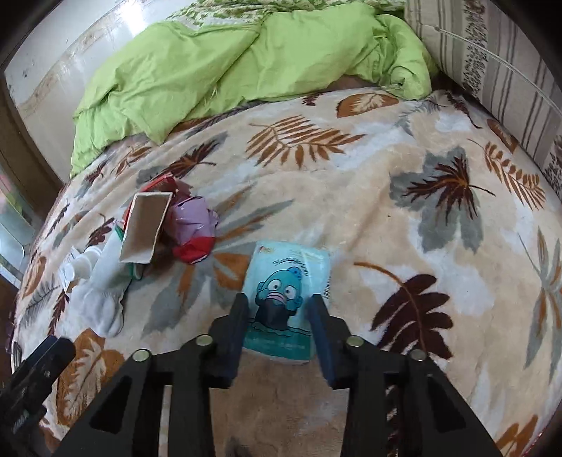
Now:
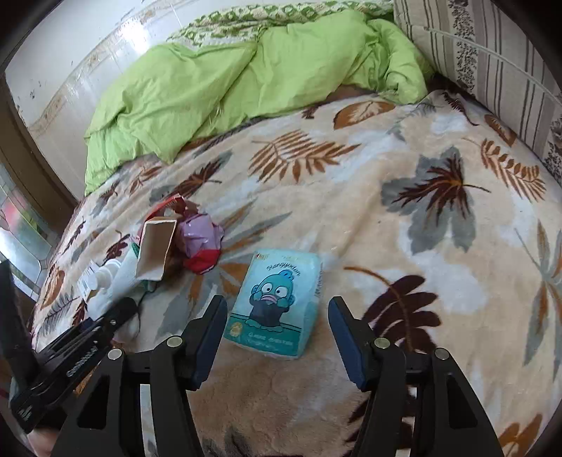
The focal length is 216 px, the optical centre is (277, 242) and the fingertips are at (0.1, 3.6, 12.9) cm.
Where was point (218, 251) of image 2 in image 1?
[212, 239]
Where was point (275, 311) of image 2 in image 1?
[283, 312]
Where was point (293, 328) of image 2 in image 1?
[302, 332]
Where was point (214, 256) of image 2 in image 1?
[208, 244]
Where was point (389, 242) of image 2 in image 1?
[399, 238]
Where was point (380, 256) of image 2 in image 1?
[391, 252]
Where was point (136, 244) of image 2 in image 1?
[120, 228]
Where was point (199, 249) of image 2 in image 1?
[192, 235]
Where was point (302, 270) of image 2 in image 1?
[311, 269]
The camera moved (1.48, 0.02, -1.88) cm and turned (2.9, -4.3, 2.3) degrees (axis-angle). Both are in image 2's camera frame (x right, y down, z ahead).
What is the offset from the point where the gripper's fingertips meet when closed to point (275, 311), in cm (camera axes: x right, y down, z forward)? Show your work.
Match in image 1: (283, 312)
Lens distortion: small
Corrected for the turn = (283, 312) rotated by (-2.9, 4.3, -2.3) degrees = (303, 324)
Shift in x = 303 − 275 = 28 px
Pixels from centre = 303 − 277 = 26 px
Depth = (focal length × move right − pixels from centre × move ahead) ÷ shift = (216 × 1.48 − 26 × (-1.88)) ÷ 28 = (319.68 − (-48.88)) ÷ 28 = 368.56 ÷ 28 = 13.2 cm
Right of the camera = (x − centre x) × depth ÷ focal length = (275 − 277) × 13.2 ÷ 216 = -0.1 cm
Down from the camera = (y − centre y) × depth ÷ focal length = (311 − 242) × 13.2 ÷ 216 = 4.2 cm
From the fingertips = (right, down, depth) − fingertips = (-0.1, 4.2, 13.2) − (0.1, 3.6, 12.9) = (-0.2, 0.6, 0.3) cm
Between the fingers? yes
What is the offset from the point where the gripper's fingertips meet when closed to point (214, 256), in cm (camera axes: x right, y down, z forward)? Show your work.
Match in image 1: (208, 244)
Lens distortion: small
Corrected for the turn = (208, 244) rotated by (-2.9, 4.3, -2.3) degrees = (226, 257)
Shift in x = 226 − 214 = 12 px
Pixels from centre = 226 − 277 = -51 px
Depth = (focal length × move right − pixels from centre × move ahead) ÷ shift = (216 × 1.48 − (-51) × (-1.88)) ÷ 12 = (319.68 − 95.88) ÷ 12 = 223.8 ÷ 12 = 18.7 cm
Right of the camera = (x − centre x) × depth ÷ focal length = (214 − 277) × 18.7 ÷ 216 = -5.5 cm
Down from the camera = (y − centre y) × depth ÷ focal length = (256 − 242) × 18.7 ÷ 216 = 1.2 cm
From the fingertips = (right, down, depth) − fingertips = (-5.5, 1.2, 18.7) − (0.1, 3.6, 12.9) = (-5.6, -2.4, 5.8) cm
Between the fingers? no
